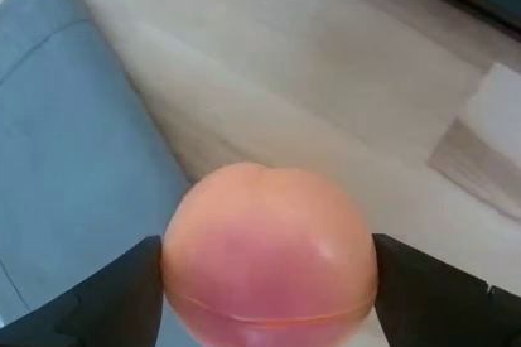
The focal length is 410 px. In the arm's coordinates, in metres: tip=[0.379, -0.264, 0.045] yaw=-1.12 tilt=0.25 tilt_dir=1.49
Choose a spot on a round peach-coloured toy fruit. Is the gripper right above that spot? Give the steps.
Round peach-coloured toy fruit: at (269, 264)
Where the gripper would land: (266, 248)
Error right in the picture ≈ 0.003 m
Error up in the picture ≈ 0.007 m, after correcting for the viewing angle (in raw pixels, the point is below the landing spot)
Picture right, in the arm's axes = (cos(yaw), sin(yaw)) = (cos(-1.12), sin(-1.12)) = (0.436, -0.900)
Picture up, in the arm's axes = (-sin(yaw), cos(yaw)) = (0.900, 0.436)
Move = error right · picture right + error up · picture up = 0.003 · (0.436, -0.900) + 0.007 · (0.900, 0.436) = (0.008, 0.000) m
Target = tip + move = (0.379, -0.264) + (0.008, 0.000) = (0.387, -0.264) m
Distance to move = √(0.008² + 0.000²) = 0.008 m
Lined up (within 0.02 m)? 0.008 < 0.02, so yes
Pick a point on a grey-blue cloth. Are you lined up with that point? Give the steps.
Grey-blue cloth: at (17, 148)
Where the gripper would land: (266, 248)
Error right in the picture ≈ -0.102 m
Error up in the picture ≈ 0.018 m
Picture right, in the arm's axes = (cos(yaw), sin(yaw)) = (cos(-1.12), sin(-1.12)) = (0.436, -0.900)
Picture up, in the arm's axes = (-sin(yaw), cos(yaw)) = (0.900, 0.436)
Move = error right · picture right + error up · picture up = -0.102 · (0.436, -0.900) + 0.018 · (0.900, 0.436) = (-0.028, 0.100) m
Target = tip + move = (0.379, -0.264) + (-0.028, 0.100) = (0.351, -0.164) m
Distance to move = √((-0.028)² + 0.100²) = 0.104 m
Lined up (within 0.02 m)? 0.104 ≥ 0.02, so no
